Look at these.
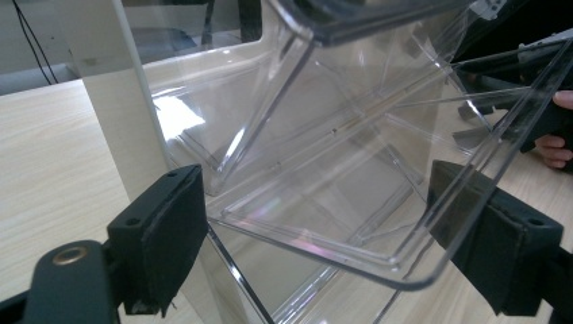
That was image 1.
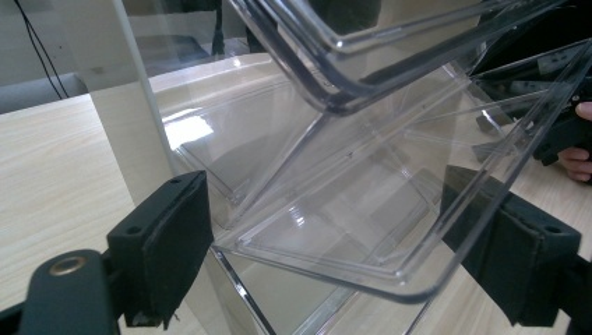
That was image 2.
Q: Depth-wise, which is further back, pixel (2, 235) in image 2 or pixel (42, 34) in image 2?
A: pixel (42, 34) in image 2
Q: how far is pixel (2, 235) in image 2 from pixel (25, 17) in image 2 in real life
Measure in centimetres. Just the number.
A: 135.4
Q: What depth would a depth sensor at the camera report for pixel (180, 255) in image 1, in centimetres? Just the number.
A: 8.0
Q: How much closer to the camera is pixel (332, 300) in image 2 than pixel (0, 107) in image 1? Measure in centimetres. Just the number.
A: 12.0
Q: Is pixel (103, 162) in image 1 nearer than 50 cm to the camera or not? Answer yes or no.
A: Yes.
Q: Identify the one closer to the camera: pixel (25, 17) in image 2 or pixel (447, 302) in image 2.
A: pixel (447, 302) in image 2
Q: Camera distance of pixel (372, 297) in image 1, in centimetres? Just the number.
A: 22.2
